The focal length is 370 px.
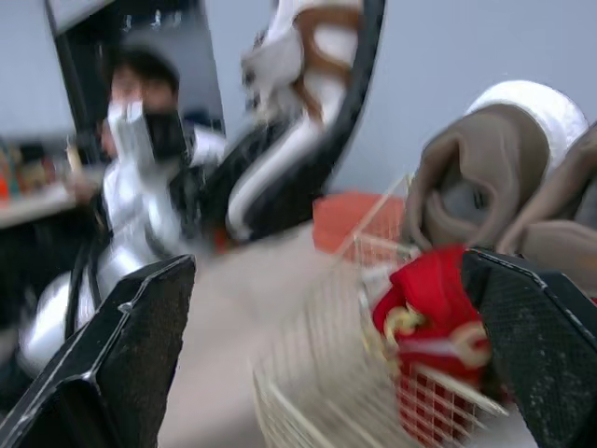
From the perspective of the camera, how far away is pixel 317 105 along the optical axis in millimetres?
172

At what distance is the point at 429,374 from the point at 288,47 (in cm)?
19.7

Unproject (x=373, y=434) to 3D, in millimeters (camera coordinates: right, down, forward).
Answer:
(69, 190, 324)

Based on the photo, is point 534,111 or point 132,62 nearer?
point 534,111

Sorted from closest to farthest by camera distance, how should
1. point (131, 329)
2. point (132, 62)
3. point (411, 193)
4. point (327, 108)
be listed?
point (131, 329), point (327, 108), point (411, 193), point (132, 62)

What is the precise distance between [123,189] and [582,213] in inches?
10.77

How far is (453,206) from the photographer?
262mm

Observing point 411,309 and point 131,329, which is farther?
point 411,309

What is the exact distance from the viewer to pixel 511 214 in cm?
22.4

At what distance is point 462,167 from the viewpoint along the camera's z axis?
0.222 meters

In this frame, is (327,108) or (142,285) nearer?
(142,285)

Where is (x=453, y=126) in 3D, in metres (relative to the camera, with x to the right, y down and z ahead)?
(0.101, -0.064, 0.230)

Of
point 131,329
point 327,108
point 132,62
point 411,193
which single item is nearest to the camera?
point 131,329

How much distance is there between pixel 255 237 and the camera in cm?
20.7

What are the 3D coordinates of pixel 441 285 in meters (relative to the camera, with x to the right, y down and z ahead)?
(0.079, 0.033, 0.198)

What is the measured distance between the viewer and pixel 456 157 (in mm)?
239

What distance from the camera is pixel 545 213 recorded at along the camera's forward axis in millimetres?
202

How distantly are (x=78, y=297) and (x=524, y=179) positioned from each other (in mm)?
301

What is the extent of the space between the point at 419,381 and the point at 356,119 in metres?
0.167

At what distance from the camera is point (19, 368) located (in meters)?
0.241

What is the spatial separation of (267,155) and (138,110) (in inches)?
4.03

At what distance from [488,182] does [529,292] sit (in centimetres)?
17.0

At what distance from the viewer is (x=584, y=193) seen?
0.662 ft
